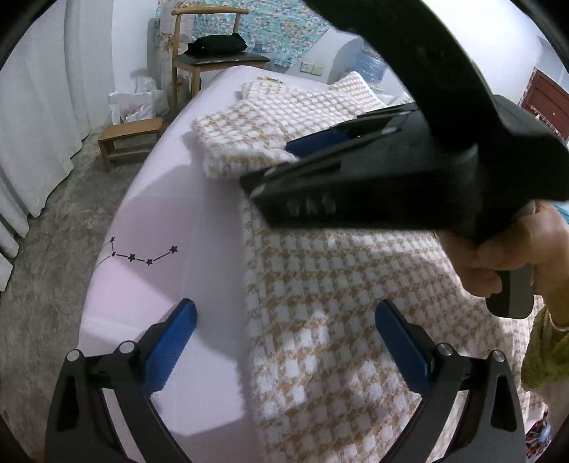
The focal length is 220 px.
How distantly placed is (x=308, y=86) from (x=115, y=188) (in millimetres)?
804

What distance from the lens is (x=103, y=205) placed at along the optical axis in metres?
0.643

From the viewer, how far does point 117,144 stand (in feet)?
2.399

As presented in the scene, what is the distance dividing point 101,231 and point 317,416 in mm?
836

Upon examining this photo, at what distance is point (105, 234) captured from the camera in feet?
1.917

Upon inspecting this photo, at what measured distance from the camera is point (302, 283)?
125 millimetres

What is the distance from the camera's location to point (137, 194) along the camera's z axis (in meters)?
0.145

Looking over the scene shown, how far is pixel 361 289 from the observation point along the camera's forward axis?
0.130 meters

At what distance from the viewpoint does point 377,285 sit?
13.3 cm

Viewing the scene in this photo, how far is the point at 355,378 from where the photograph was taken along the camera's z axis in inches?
3.75

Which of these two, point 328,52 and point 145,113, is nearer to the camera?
point 145,113

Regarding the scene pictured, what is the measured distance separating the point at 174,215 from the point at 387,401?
0.587 ft

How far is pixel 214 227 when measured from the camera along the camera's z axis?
0.140 metres

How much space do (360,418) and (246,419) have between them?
0.060 m

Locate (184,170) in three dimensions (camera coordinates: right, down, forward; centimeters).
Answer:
(-8.3, -5.2, 16.7)

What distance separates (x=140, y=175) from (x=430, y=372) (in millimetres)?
230

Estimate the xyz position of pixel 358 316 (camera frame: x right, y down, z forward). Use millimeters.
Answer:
(43, 49, 119)

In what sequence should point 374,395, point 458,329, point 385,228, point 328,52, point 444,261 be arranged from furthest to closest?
1. point 328,52
2. point 444,261
3. point 458,329
4. point 374,395
5. point 385,228

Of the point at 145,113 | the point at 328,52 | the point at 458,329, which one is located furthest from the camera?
the point at 328,52

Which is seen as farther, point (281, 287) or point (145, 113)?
point (145, 113)

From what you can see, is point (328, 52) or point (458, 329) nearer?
point (458, 329)

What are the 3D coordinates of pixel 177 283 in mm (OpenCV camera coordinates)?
(-61, 29, 114)

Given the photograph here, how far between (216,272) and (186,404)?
3.04 inches
